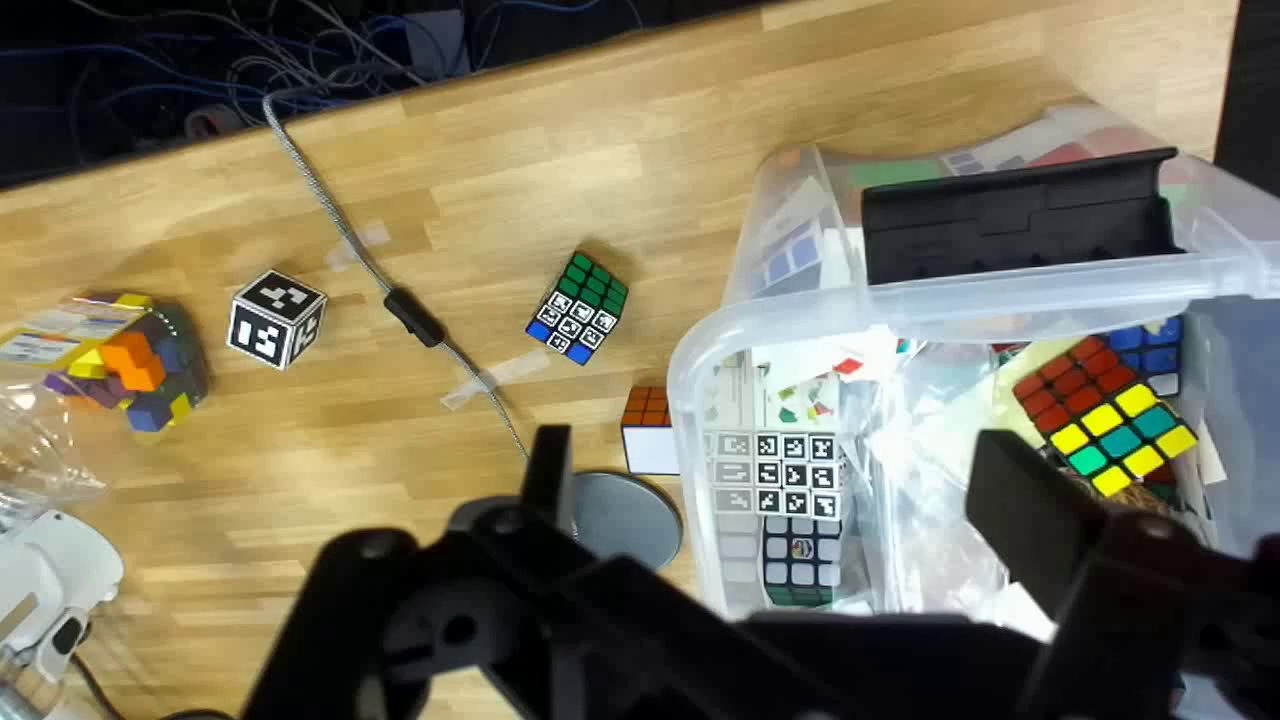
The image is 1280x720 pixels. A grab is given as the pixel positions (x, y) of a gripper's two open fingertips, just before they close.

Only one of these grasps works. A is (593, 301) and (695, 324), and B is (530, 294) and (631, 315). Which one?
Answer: B

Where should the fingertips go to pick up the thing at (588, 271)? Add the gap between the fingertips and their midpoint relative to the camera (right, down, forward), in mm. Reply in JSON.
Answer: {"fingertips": [[539, 279], [620, 332]], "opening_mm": 78, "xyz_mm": [-48, -47, 593]}

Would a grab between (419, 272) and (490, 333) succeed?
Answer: No

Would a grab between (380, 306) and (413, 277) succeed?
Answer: Yes

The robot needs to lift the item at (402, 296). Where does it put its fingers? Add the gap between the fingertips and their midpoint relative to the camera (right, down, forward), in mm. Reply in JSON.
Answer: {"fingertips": [[379, 287], [453, 343]], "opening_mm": 80, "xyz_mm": [-200, -44, 658]}

